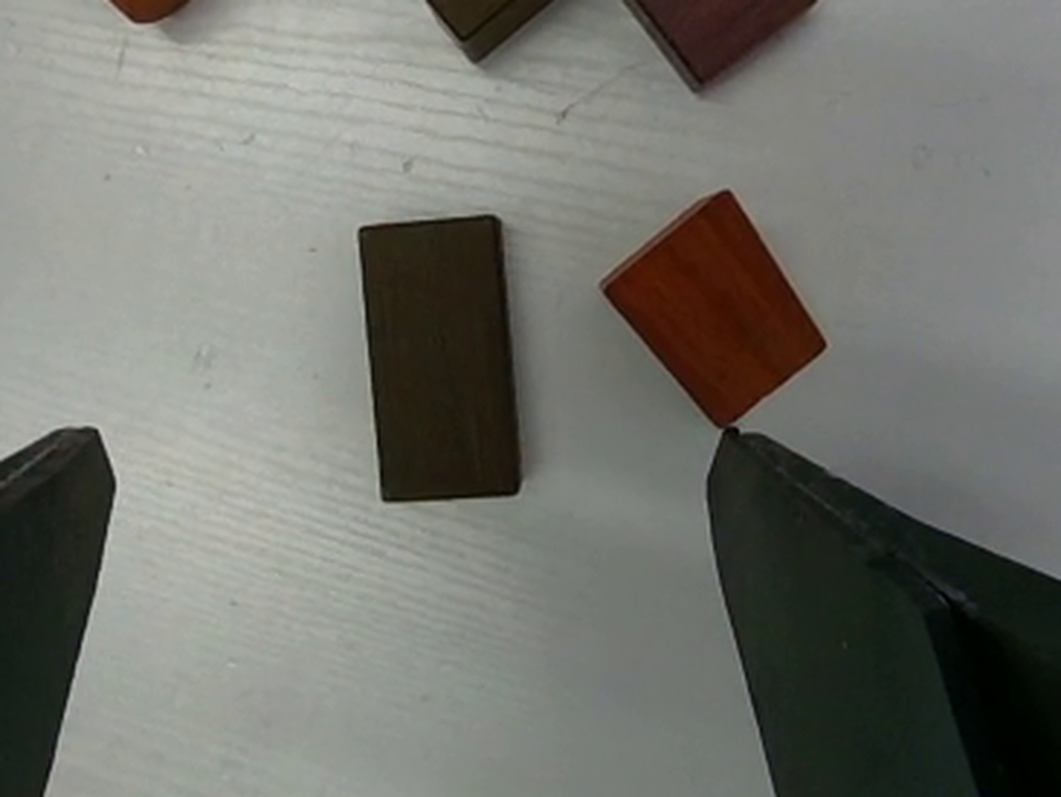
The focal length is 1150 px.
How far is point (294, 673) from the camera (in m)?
0.26
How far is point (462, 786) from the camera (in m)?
0.26
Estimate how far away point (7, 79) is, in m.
0.27
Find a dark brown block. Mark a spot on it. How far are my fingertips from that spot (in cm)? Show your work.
Where the fingertips would meet: pixel (402, 456), depth ≈ 14.9 cm
Dark brown block: pixel (433, 285), depth ≈ 23.8 cm
Forward = object depth − fingertip depth = 23.8 − 14.9 = 8.9 cm
Right of the fingertips ≈ 0.7 cm
Down from the fingertips ≈ -2.3 cm
Total distance = √(forward² + right² + down²) = √(8.9² + 0.7² + (-2.3)²) = 9.2 cm
